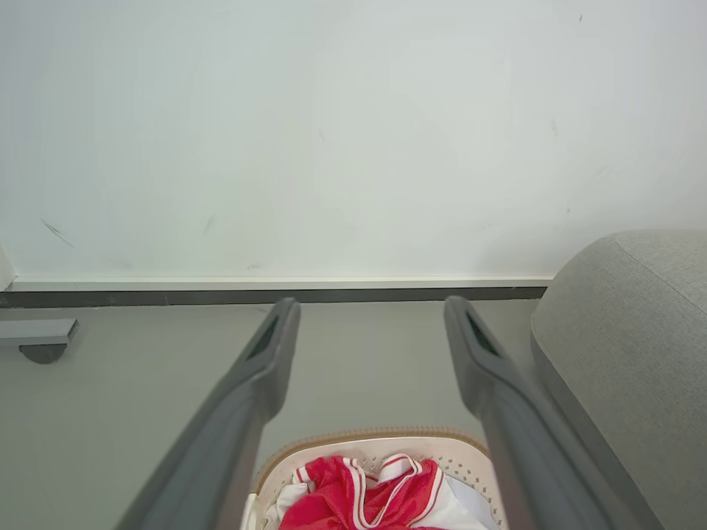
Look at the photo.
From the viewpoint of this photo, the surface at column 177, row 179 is 63.2 cm away.
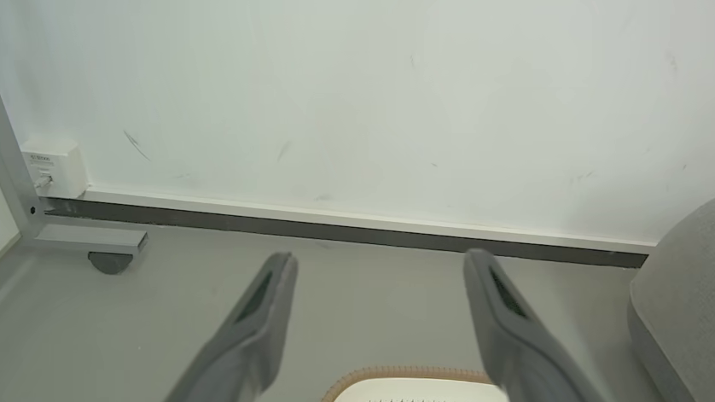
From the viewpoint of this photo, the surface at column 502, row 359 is 8.1 cm away.
